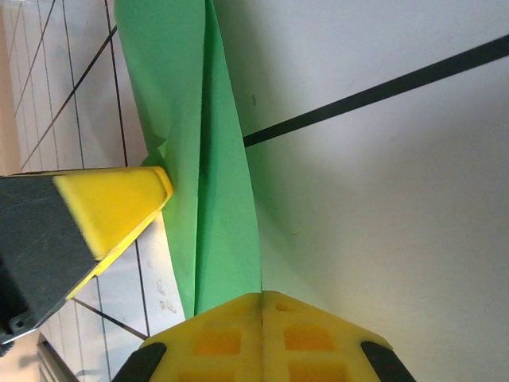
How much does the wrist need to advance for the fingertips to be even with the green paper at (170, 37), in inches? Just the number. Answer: 3.5
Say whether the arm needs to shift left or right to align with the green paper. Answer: left
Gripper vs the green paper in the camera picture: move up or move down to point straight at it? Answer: up
